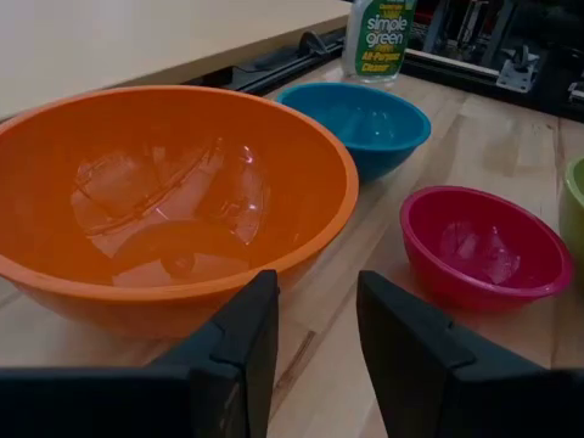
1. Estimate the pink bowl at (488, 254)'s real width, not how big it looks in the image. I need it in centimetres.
Maybe 11.4 centimetres.
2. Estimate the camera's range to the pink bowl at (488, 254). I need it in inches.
It's 12.1 inches away.
